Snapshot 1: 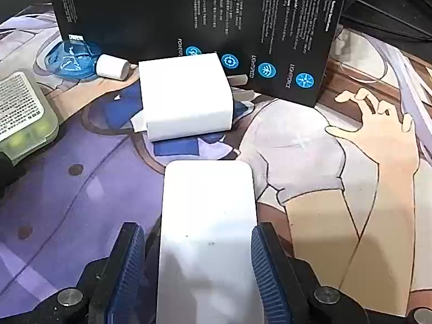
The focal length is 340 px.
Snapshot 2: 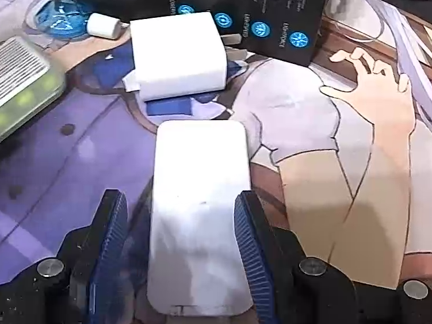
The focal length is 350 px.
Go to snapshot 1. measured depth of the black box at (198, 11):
165 millimeters
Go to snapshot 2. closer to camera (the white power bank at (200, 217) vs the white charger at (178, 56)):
the white power bank
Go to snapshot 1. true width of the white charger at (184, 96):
42 millimeters
